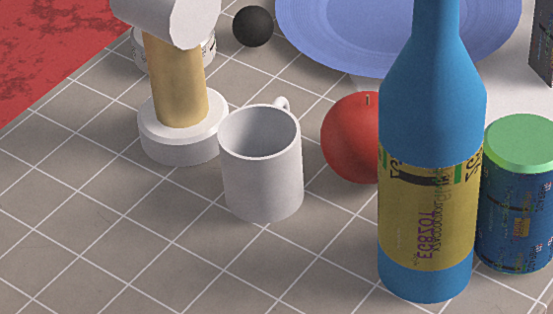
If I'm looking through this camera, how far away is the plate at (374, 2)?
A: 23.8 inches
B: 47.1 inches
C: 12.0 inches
B
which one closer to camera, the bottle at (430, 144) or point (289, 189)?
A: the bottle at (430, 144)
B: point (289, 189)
A
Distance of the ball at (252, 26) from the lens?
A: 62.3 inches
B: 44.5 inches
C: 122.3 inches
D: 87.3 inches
B
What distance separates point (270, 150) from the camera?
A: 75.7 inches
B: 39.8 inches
B
